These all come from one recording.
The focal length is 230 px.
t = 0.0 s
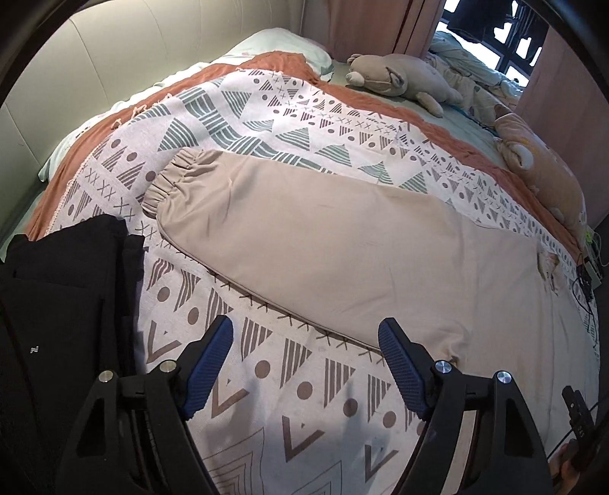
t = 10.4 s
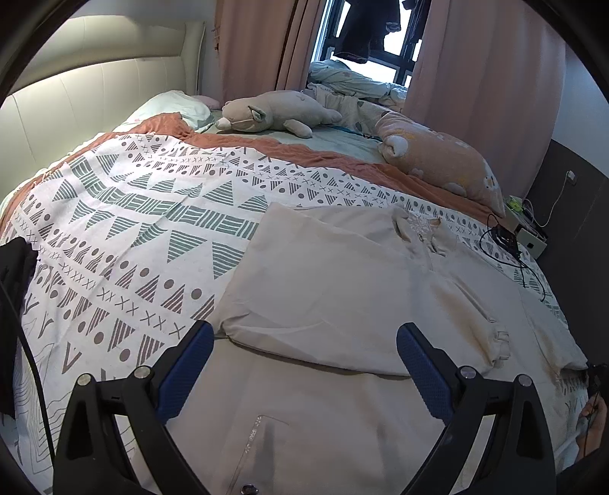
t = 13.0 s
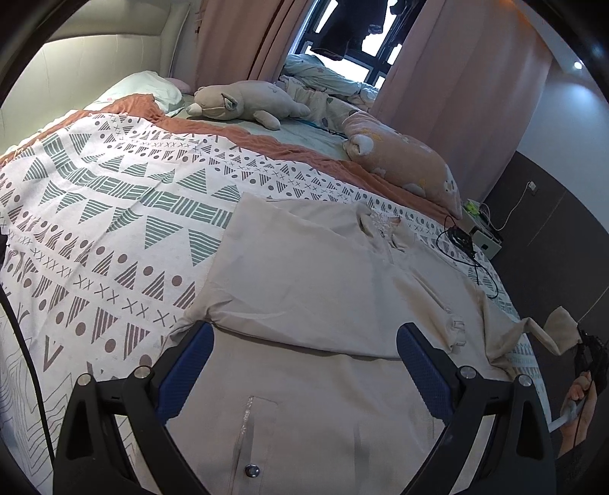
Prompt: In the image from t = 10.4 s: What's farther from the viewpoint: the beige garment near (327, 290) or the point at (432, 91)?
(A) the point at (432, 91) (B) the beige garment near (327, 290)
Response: A

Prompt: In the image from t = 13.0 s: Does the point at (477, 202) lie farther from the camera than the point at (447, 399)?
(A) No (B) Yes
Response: B

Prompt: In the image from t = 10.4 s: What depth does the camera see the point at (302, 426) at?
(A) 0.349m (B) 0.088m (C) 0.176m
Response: C

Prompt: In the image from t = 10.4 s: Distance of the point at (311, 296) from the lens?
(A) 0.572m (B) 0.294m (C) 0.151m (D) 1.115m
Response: B

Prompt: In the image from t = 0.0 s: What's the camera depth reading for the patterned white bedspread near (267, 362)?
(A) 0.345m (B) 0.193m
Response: B

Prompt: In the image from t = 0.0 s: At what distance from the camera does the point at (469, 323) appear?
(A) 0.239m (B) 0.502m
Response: A

